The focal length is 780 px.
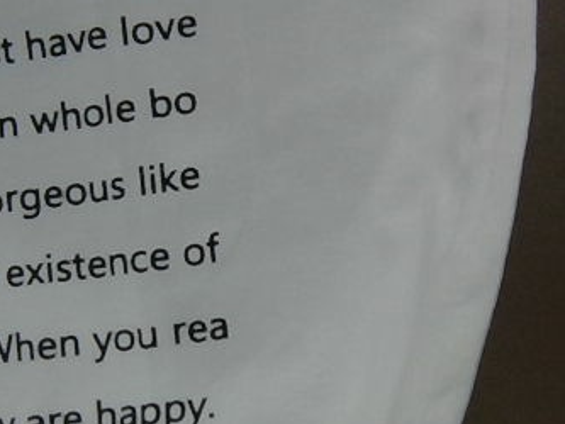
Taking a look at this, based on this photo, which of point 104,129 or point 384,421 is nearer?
point 384,421

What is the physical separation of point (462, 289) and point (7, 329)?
0.443ft

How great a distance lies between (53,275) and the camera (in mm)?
235

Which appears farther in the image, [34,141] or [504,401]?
[34,141]

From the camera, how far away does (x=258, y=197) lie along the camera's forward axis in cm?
22.8

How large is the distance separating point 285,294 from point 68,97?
0.09 metres

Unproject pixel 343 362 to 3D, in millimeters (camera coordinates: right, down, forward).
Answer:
(17, 42, 219)

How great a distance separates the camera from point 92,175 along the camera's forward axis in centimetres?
23.6

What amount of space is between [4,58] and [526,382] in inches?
7.12

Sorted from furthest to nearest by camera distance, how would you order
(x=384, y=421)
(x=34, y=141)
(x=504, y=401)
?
(x=34, y=141), (x=504, y=401), (x=384, y=421)

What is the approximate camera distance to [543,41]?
0.22 metres

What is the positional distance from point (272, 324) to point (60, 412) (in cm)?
6.9

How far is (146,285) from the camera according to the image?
9.10 inches

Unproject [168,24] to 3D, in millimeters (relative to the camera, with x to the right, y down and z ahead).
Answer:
(-34, -55, 235)

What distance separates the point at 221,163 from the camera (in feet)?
0.76

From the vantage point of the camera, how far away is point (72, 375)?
23.3cm

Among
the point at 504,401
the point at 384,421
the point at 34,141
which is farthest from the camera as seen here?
the point at 34,141

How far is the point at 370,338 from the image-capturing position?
217 millimetres

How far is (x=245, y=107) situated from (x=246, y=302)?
0.06m

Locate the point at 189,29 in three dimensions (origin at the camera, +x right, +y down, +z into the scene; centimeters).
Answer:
(-2.7, -5.4, 23.4)

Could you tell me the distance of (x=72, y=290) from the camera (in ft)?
0.77

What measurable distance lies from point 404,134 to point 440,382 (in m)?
0.07
